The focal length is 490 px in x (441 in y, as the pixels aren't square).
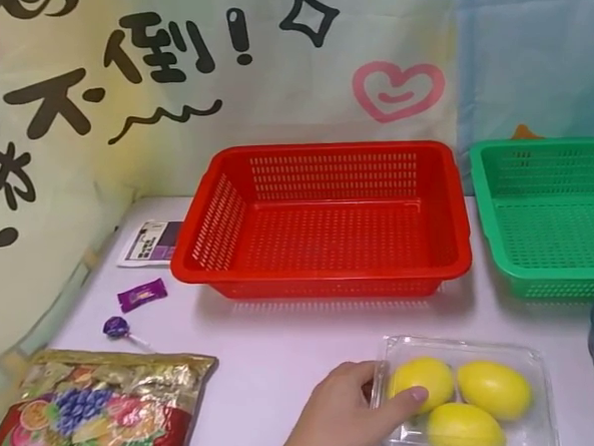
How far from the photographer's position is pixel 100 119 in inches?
26.20

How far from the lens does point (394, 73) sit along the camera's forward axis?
0.608 metres

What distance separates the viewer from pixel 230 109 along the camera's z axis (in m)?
0.681

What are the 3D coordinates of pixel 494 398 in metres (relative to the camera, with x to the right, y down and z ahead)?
(0.195, 0.193, 0.483)

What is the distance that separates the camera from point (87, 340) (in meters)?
0.652

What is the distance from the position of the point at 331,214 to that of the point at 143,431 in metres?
0.387

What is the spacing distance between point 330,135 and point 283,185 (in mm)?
113

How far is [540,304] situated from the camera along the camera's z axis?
1.968ft

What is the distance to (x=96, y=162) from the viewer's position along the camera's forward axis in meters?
0.704

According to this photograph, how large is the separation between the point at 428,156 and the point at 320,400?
0.398 meters

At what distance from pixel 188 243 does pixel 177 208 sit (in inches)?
8.06

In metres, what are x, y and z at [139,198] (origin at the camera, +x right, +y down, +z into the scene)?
(-0.252, -0.046, 0.844)

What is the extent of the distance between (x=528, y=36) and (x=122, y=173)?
596 mm

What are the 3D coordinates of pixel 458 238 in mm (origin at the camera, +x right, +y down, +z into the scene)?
(185, 21, 554)

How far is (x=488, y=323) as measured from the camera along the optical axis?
0.595 meters

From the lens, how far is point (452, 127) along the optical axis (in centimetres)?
65.6

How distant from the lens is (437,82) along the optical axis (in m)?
0.613

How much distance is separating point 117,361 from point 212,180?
10.52 inches
